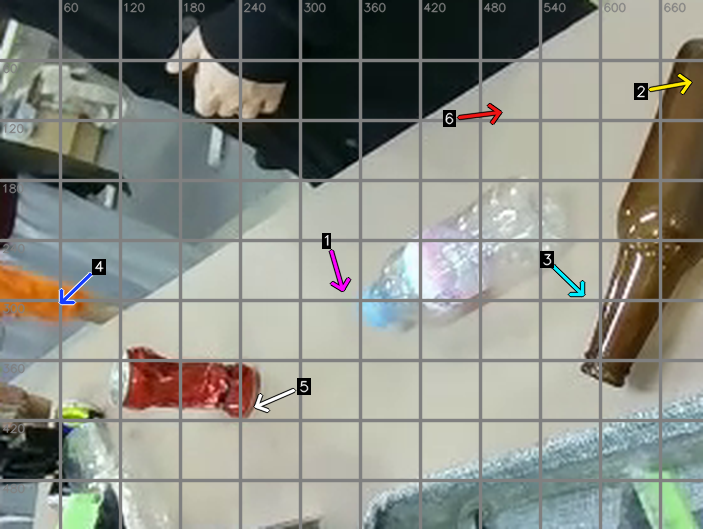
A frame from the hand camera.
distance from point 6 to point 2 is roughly 8 inches
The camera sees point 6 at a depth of 27 inches.
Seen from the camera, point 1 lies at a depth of 30 inches.
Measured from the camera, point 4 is 109 inches away.
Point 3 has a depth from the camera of 22 inches.
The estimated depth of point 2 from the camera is 19 inches.
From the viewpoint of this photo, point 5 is 32 inches away.
